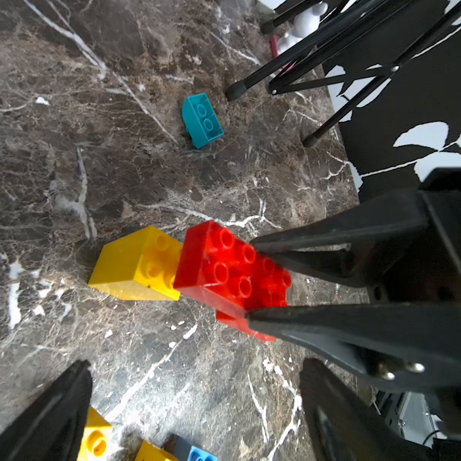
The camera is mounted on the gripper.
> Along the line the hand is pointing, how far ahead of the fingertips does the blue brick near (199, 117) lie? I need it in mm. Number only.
240
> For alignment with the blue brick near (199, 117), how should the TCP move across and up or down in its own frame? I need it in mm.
right 9, up 57
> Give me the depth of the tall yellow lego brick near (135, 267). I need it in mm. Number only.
141
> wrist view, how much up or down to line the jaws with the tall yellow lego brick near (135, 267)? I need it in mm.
up 5
